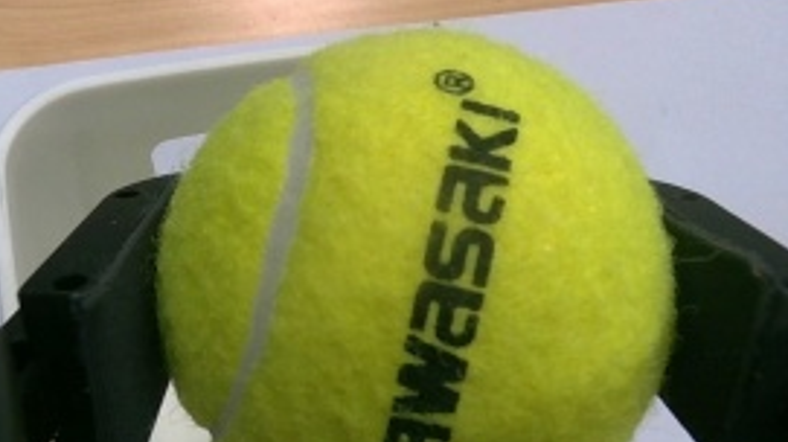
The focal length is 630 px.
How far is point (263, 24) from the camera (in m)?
0.300
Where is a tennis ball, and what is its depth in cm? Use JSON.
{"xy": [414, 283], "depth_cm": 6.8}
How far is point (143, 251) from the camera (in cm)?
8.7
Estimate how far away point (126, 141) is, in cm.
14.5
